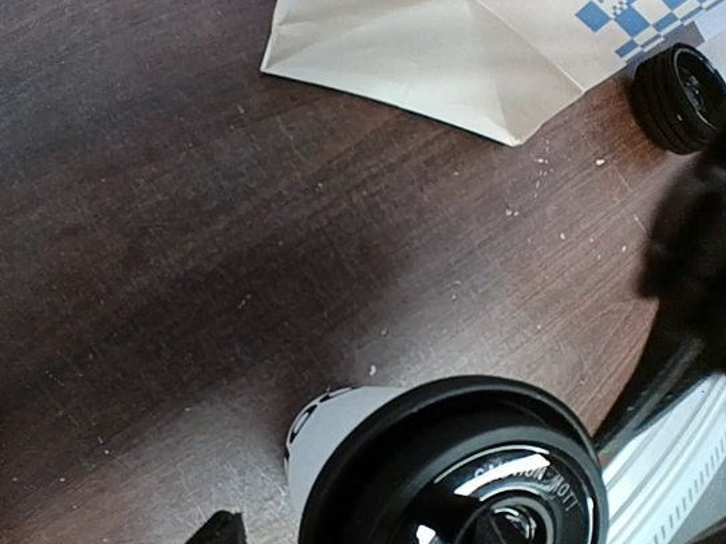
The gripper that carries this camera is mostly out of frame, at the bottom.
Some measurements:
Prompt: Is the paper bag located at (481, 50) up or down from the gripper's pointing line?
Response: up

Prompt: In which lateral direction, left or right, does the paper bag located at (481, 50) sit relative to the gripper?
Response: right

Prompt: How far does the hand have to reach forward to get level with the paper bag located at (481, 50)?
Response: around 0.156 m

